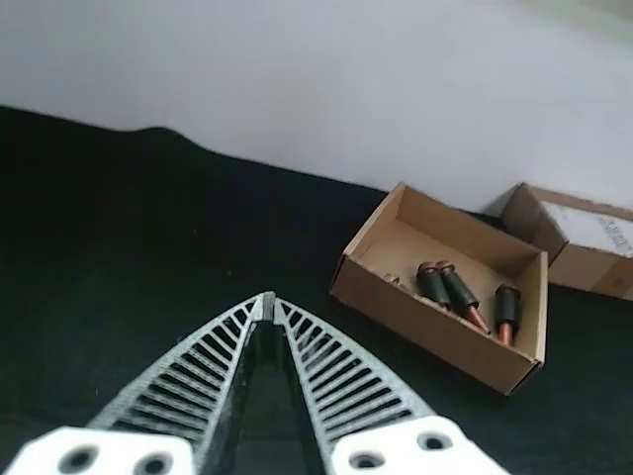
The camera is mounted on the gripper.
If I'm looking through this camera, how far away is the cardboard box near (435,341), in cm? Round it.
34 cm.

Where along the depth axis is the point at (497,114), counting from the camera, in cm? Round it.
45 cm.

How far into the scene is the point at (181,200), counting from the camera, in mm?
389 mm.

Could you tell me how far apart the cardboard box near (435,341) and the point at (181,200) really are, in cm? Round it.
24 cm.

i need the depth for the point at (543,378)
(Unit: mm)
348 mm.

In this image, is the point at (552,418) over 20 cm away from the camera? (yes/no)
Yes.

